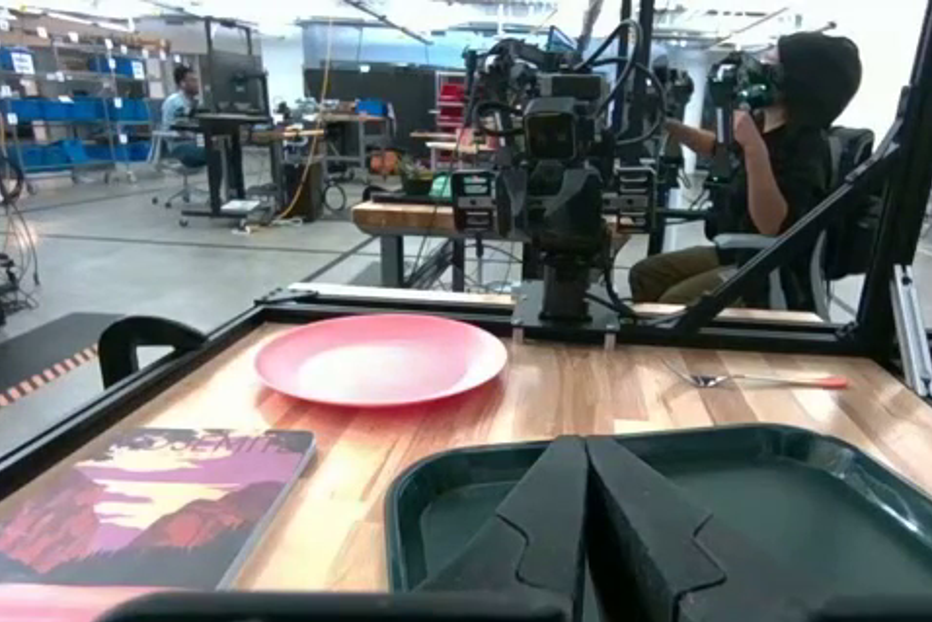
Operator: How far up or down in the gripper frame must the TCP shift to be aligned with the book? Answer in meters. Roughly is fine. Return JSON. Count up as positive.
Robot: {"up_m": -0.17}
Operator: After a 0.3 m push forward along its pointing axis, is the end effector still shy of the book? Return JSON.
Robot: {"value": false}
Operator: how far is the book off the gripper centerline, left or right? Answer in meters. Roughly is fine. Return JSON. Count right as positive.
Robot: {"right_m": -0.25}
